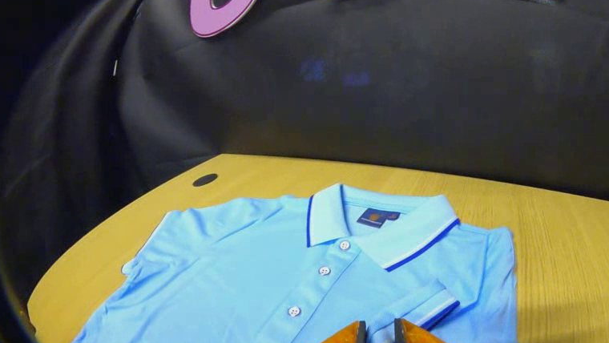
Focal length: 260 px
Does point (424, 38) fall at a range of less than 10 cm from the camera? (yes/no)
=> no
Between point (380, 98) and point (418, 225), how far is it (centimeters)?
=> Close to 22.4 cm.
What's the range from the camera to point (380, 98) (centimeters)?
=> Close to 36.0 cm.
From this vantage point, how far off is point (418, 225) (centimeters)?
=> Somewhere near 24.1 cm.
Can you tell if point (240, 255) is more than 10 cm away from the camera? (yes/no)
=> yes
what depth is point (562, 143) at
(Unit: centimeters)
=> It's 22.0 cm away.
